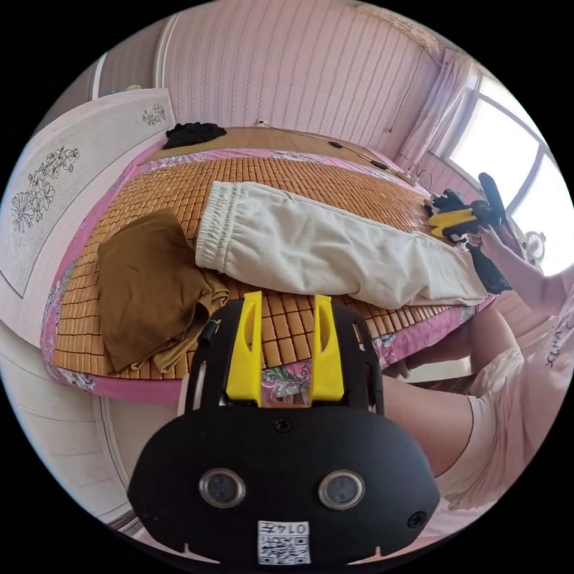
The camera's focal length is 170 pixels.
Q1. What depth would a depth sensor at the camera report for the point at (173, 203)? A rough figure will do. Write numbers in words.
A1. thirty-nine centimetres

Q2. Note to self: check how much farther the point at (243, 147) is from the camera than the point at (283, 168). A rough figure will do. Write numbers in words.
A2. eleven centimetres

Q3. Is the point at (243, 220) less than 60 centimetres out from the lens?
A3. yep

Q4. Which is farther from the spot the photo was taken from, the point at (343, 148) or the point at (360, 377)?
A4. the point at (343, 148)

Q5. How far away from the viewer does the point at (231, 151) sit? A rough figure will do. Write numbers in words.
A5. sixty-seven centimetres

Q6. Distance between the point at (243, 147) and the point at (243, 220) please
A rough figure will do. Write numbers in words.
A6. eighty-six centimetres

